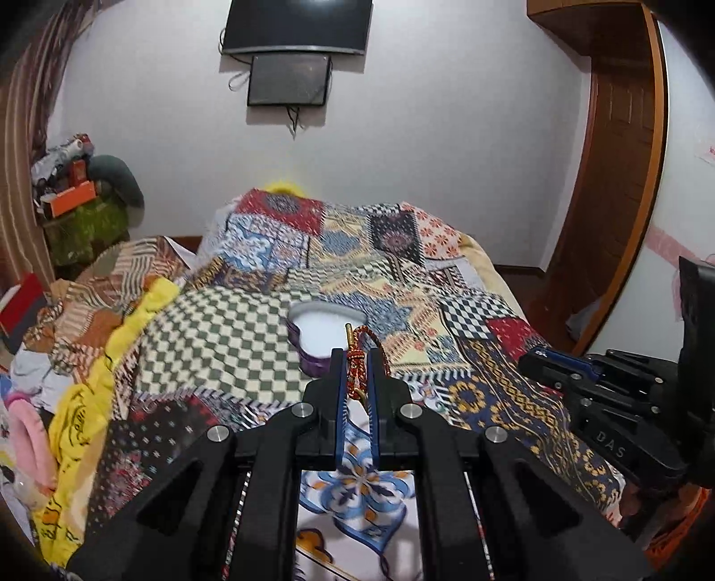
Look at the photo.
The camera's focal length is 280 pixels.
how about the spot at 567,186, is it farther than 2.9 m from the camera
no

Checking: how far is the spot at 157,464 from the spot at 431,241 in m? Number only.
0.78

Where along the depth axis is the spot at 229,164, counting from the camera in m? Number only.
1.25

